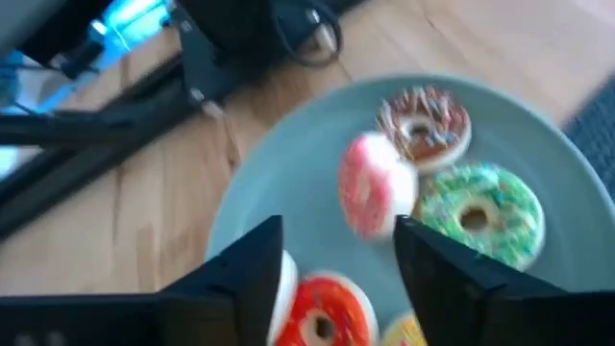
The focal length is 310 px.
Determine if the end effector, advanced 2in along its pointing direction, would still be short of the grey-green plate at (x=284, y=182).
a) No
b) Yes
b)
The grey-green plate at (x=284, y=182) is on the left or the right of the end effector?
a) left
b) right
a)
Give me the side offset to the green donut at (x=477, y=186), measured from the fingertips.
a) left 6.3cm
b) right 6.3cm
b)
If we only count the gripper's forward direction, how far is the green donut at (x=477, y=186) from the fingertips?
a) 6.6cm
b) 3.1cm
b)
